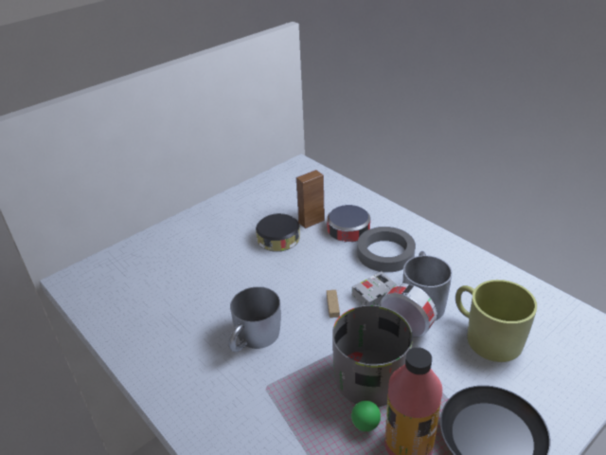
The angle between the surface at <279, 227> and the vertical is 90°.
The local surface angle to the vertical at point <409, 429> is 0°.
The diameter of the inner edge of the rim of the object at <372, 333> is 10.8 cm.
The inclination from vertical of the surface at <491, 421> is 90°.
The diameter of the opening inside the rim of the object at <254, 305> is 7.6 cm.
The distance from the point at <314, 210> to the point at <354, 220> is 8.5 cm.
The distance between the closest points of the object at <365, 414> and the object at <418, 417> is 1.0 cm.
